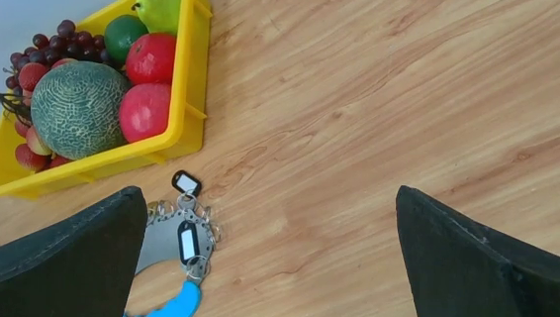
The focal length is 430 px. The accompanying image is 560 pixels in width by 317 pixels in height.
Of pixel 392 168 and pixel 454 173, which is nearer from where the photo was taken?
pixel 454 173

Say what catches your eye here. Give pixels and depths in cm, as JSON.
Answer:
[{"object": "black tag", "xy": [187, 242], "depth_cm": 44.1}]

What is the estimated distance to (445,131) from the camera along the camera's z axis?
352mm

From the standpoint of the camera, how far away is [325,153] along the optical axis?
402mm

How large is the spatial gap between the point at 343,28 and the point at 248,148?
0.16 meters

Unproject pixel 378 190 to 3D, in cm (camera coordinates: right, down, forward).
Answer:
(8.4, 2.7, 36.3)

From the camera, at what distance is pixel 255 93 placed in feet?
1.54

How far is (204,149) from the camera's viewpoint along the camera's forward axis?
48.2 centimetres

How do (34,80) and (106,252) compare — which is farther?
(34,80)

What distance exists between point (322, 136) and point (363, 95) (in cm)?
5.5

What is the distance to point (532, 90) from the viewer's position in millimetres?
328

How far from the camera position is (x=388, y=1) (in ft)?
1.39

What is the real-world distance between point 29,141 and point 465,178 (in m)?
0.50

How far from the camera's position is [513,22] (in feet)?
1.16

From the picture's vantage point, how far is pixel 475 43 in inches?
14.32

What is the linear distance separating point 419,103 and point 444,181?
0.07 metres

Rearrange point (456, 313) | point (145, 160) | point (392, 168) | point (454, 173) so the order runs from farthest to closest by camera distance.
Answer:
point (145, 160), point (392, 168), point (454, 173), point (456, 313)

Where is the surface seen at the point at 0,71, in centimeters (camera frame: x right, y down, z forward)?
(-47.0, -14.5, 69.3)
